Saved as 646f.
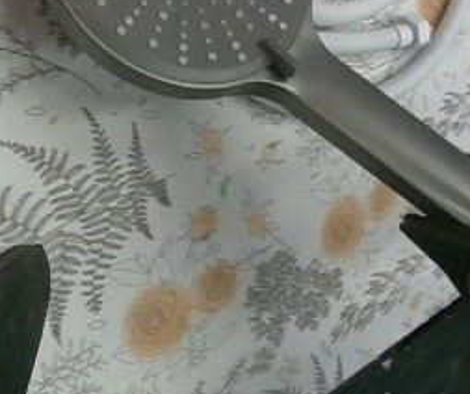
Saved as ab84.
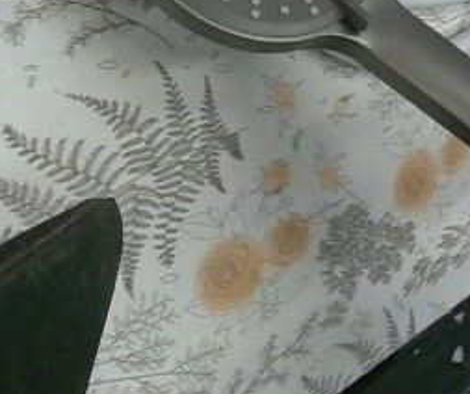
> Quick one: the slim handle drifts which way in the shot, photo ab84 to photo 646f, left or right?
left
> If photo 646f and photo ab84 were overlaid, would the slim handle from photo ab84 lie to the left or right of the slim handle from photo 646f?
right
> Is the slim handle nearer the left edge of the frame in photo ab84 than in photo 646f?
no
